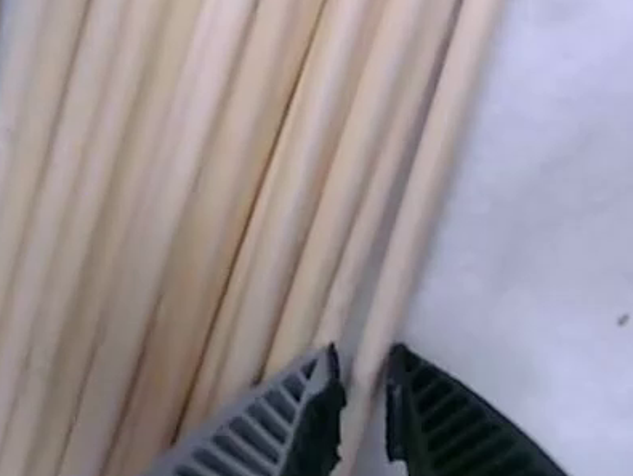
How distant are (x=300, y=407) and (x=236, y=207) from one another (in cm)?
3.8

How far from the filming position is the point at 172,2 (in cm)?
12.5

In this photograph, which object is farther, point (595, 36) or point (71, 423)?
point (71, 423)

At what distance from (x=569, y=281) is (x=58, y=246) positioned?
0.091 metres

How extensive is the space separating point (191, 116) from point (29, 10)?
0.033m

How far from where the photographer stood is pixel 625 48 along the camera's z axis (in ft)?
0.365

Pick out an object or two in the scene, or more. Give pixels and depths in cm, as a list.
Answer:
- loose chopsticks [191,149]: 12.7 cm
- outermost chopstick [463,85]: 11.7 cm

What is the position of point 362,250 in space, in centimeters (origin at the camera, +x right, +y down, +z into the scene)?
(0.8, 0.2, 12.7)

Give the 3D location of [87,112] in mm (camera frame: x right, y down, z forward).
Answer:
(-39, -22, 130)

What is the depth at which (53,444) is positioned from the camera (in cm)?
14.5

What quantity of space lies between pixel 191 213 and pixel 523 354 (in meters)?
0.063

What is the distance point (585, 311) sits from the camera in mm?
120

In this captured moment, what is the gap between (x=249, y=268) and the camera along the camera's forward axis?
0.131 metres

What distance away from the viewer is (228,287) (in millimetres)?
133

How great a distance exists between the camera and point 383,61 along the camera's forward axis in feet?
0.390

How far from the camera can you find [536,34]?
0.115 meters
